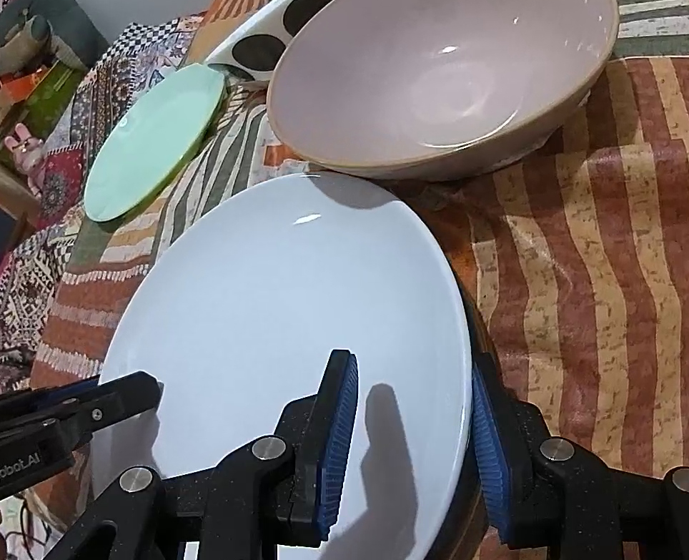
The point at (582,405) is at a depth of 121 millimetres.
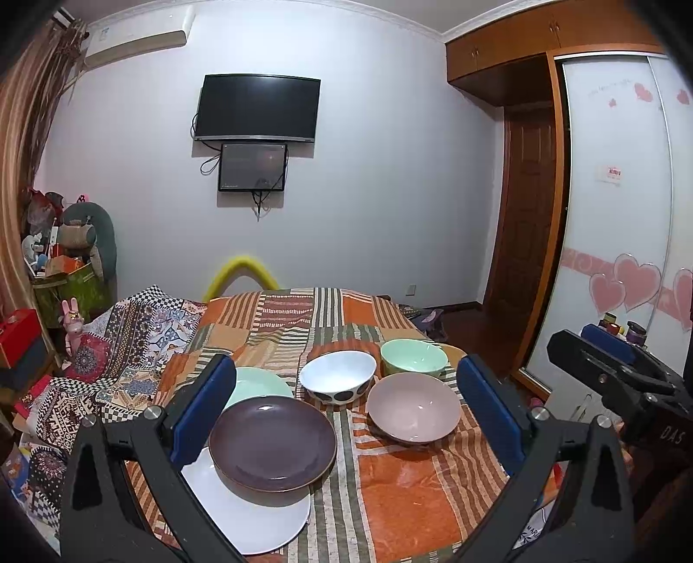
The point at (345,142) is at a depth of 1550 millimetres.
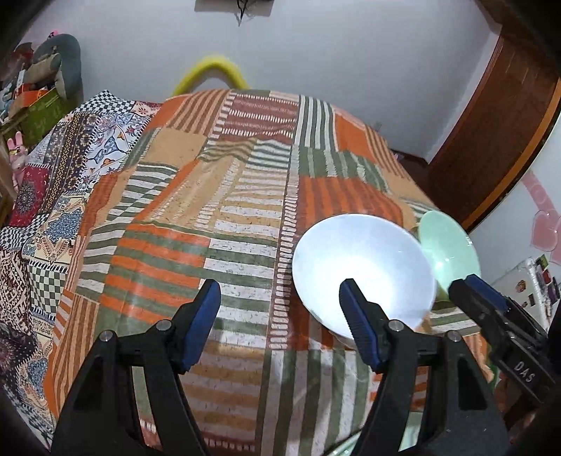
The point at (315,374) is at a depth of 157 millimetres.
